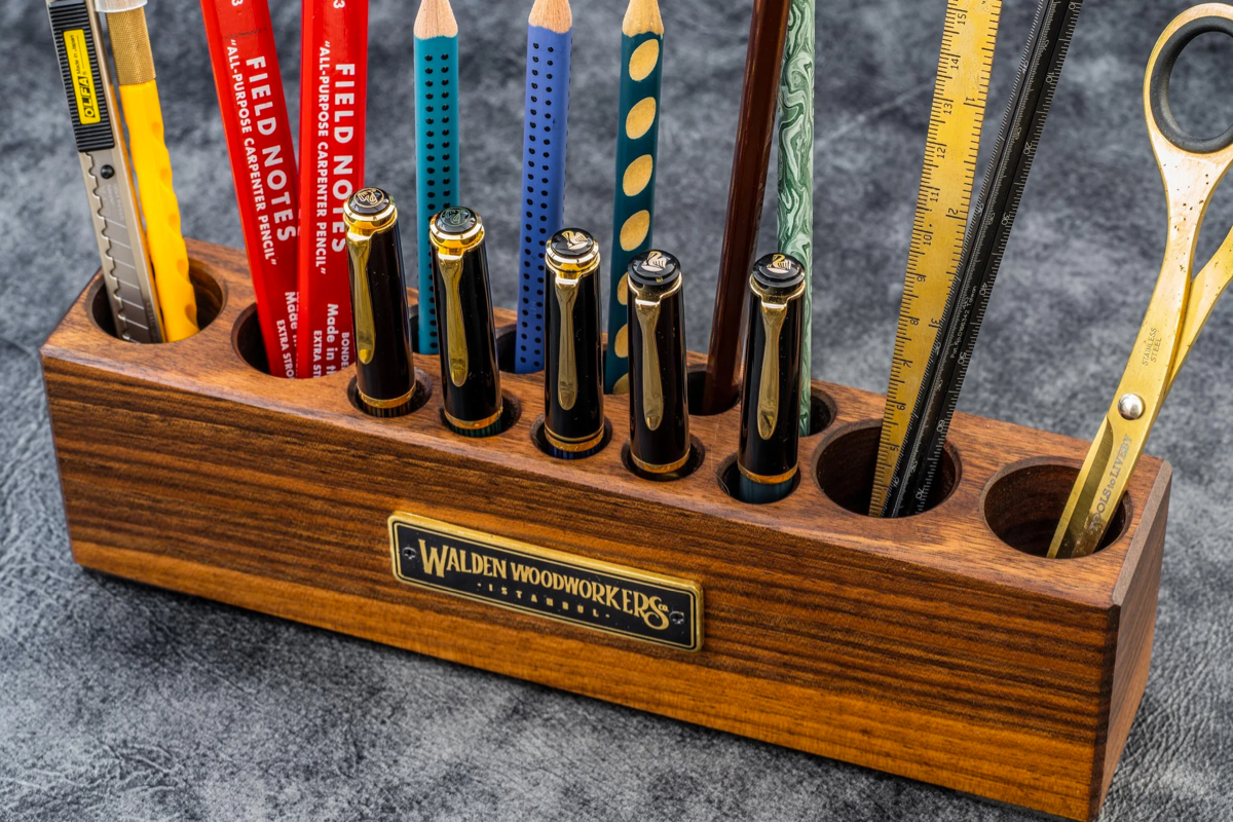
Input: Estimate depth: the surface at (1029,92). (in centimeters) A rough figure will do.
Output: 55
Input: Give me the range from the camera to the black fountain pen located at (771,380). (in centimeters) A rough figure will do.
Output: 58
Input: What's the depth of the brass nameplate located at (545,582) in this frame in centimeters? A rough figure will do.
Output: 62
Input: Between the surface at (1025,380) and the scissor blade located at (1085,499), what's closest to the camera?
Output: scissor blade located at (1085,499)
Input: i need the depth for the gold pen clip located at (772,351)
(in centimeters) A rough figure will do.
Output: 57
